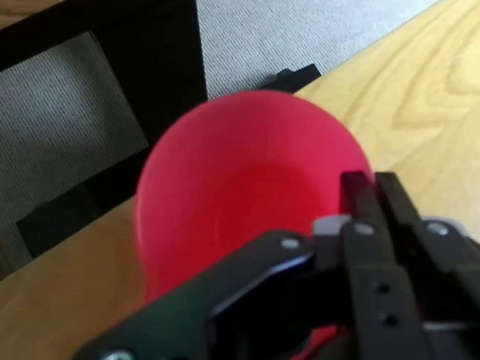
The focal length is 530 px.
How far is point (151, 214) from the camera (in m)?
0.18
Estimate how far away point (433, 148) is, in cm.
29.5
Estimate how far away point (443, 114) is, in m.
0.30
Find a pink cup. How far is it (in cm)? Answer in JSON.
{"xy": [246, 160], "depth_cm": 19.1}
